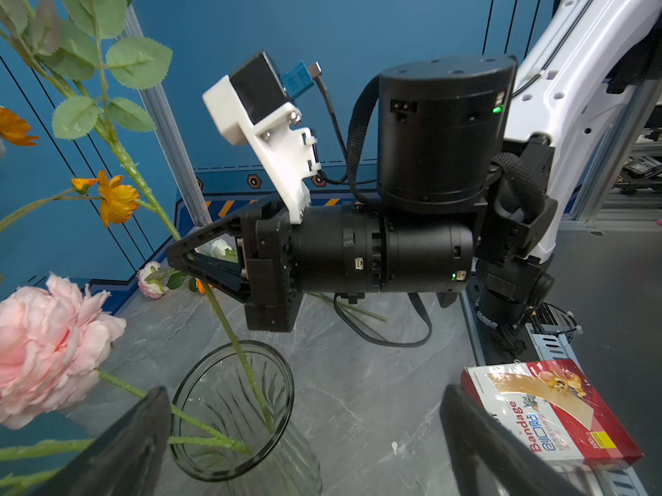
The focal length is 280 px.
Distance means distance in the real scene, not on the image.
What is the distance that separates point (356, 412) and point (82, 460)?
0.40m

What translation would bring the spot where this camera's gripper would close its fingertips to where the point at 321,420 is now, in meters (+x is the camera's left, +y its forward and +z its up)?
(0.007, 0.307, -0.181)

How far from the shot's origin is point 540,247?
37.8 centimetres

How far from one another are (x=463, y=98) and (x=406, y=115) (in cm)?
2.2

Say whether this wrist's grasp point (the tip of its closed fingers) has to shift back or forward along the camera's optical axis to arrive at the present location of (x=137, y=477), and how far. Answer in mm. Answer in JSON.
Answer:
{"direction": "back", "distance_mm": 19}

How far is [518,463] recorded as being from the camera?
2.70 inches

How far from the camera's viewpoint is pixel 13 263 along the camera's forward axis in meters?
0.42

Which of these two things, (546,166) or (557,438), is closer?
(546,166)

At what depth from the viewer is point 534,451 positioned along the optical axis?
32.9cm

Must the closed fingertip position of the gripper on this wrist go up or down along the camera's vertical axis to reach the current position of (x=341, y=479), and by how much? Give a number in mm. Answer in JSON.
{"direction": "down", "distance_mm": 218}

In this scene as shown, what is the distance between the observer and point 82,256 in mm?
538

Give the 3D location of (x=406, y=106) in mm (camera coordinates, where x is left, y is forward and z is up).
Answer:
(-32, 122, 57)

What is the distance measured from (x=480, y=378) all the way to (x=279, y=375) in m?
0.29

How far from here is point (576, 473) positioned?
348 mm

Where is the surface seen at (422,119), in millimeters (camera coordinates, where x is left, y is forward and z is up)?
(-38, 121, 51)

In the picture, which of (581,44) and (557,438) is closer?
(581,44)

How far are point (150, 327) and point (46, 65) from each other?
517mm

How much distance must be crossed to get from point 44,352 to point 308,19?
657 mm

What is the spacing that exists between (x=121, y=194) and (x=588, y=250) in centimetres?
84.9

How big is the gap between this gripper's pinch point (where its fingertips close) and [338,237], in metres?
0.10

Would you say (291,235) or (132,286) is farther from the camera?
(132,286)

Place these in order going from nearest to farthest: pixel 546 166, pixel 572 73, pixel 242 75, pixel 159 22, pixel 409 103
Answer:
1. pixel 409 103
2. pixel 242 75
3. pixel 546 166
4. pixel 572 73
5. pixel 159 22

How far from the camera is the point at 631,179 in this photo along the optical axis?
2.537 ft

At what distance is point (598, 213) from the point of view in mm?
714

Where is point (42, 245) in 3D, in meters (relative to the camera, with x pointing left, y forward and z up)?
(0.534, 0.466, 0.003)

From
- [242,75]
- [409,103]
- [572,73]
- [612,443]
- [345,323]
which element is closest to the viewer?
[409,103]

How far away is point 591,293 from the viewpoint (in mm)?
541
